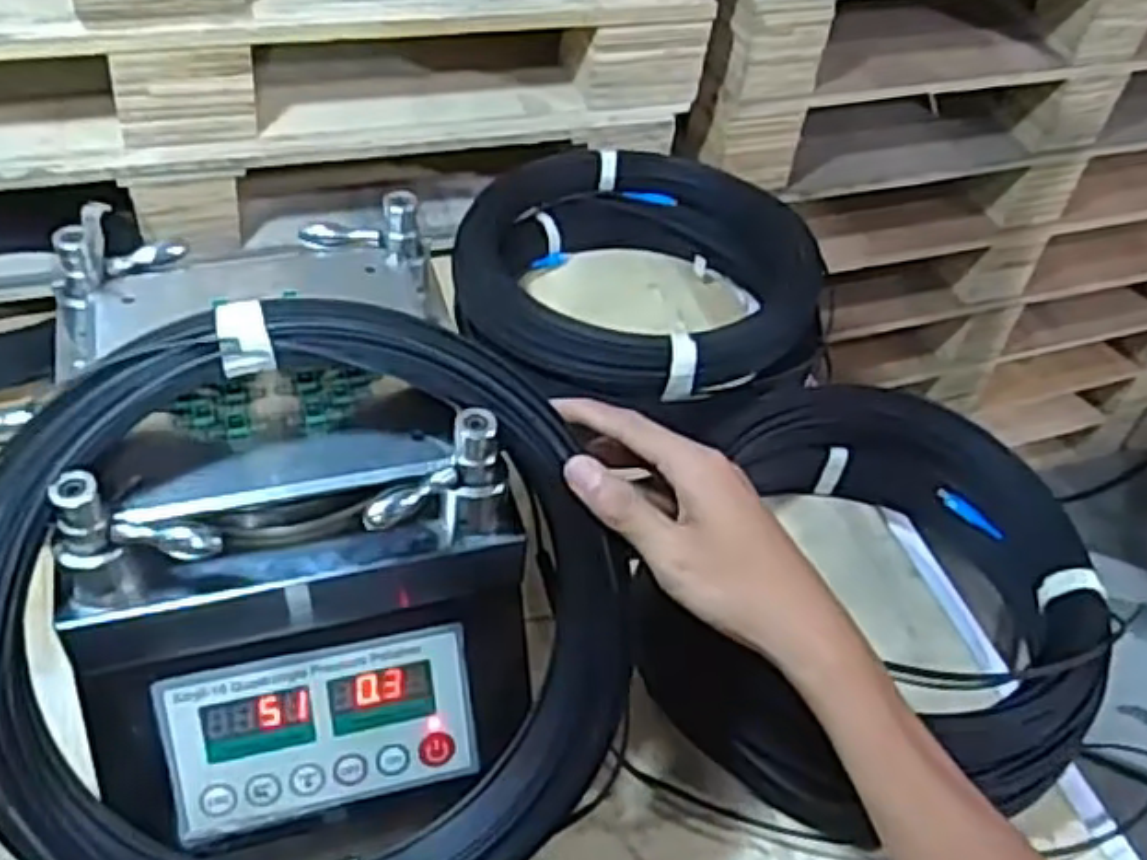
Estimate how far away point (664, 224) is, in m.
0.91
